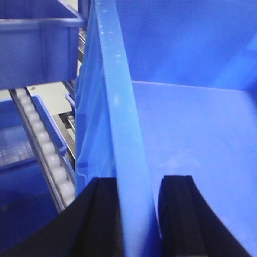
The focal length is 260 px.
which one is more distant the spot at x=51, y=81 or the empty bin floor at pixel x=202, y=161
The spot at x=51, y=81

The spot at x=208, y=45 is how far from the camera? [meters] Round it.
Roughly 0.31 m

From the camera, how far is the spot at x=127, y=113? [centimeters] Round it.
Roughly 12 cm

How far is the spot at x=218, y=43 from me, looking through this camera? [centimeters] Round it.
Roughly 31 cm

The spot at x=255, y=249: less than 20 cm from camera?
Nope

